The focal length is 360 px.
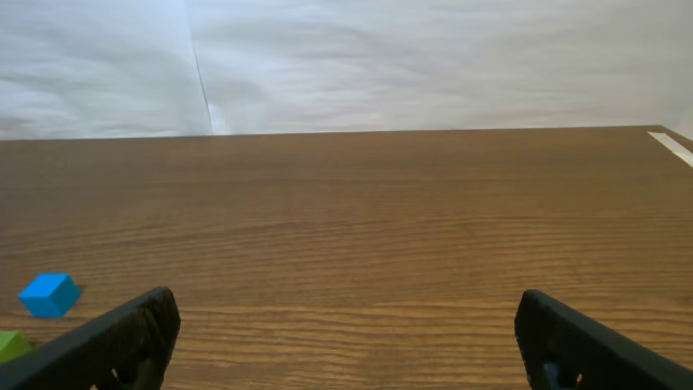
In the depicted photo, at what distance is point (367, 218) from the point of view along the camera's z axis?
418mm

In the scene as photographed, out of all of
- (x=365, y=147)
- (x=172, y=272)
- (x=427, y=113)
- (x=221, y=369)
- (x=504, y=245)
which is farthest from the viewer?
(x=427, y=113)

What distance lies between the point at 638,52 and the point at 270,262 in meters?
0.656

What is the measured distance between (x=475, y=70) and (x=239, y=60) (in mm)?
381

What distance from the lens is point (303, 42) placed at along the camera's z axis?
0.547m

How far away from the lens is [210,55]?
558 millimetres

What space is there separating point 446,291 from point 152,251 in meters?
0.303

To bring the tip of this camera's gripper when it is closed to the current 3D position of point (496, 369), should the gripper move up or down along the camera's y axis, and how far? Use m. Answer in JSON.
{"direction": "down", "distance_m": 0.095}

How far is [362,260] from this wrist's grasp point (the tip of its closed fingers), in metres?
0.261

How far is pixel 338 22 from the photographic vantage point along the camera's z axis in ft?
1.746

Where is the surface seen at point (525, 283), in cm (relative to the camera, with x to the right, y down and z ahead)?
(16.8, 7.9, 32.9)

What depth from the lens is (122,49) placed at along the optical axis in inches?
21.67

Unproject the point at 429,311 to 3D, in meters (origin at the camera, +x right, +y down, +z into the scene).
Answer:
(0.072, 0.097, 0.304)

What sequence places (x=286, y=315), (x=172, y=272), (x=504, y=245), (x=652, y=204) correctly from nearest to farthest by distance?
(x=286, y=315) < (x=172, y=272) < (x=504, y=245) < (x=652, y=204)

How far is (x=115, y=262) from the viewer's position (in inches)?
14.21

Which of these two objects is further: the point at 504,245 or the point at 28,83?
the point at 28,83

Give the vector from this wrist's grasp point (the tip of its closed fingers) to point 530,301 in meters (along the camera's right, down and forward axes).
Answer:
(0.048, -0.004, -0.008)

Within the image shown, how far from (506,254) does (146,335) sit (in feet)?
1.148

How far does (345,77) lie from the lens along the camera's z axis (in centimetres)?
57.8

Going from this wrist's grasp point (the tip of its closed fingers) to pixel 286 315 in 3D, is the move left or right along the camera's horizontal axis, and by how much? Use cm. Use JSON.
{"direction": "left", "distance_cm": 5.0}

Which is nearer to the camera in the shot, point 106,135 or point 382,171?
point 382,171

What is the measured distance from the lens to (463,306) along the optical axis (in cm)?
30.7

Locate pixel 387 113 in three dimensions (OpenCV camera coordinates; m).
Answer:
(0.073, -0.148, 0.614)

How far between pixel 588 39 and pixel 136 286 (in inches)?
27.63

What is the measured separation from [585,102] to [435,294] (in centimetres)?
50.9

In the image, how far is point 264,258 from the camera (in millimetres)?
364
